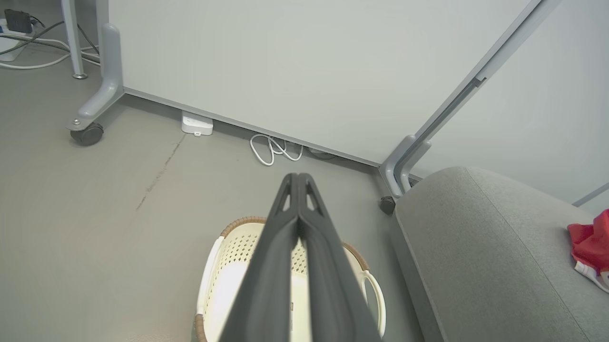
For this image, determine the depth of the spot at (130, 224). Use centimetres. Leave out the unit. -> 48.3
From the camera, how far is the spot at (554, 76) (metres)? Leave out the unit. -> 0.697
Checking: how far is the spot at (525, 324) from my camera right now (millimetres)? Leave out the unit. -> 340
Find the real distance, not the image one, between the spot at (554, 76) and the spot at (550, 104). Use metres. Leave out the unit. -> 0.115
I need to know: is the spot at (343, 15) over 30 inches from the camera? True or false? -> false
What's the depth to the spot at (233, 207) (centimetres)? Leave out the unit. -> 61.6
